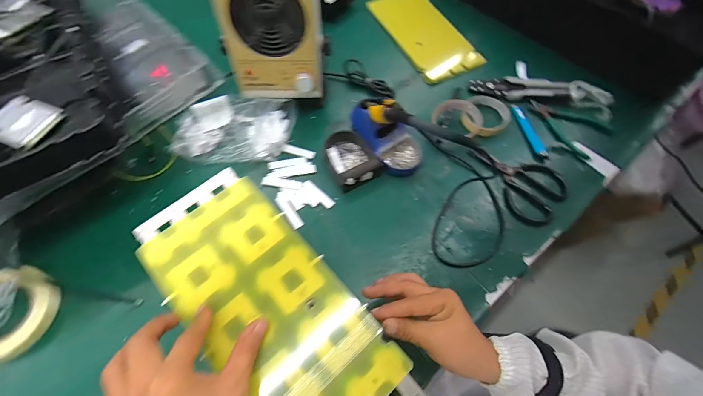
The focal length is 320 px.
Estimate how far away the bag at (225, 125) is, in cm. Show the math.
Opposite edges: (176, 129), (293, 129)
True size ≈ 20.7 cm
Size in pixels = 293 - 176 = 117 px
Distance from the camera = focal length · true size / size in pixels = 320 · 20.7 / 117 = 56.6 cm
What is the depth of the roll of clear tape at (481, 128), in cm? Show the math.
Opposite edges: (460, 117), (511, 117)
True size ≈ 9.8 cm
Size in pixels = 511 - 460 = 51 px
Distance from the camera = focal length · true size / size in pixels = 320 · 9.8 / 51 = 61.5 cm
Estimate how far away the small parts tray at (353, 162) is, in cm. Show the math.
Opposite edges: (336, 131), (364, 184)
True size ≈ 10.2 cm
Size in pixels = √((364 - 336)² + (184 - 131)²) = 60 px
Distance from the camera = focal length · true size / size in pixels = 320 · 10.2 / 60 = 54.4 cm
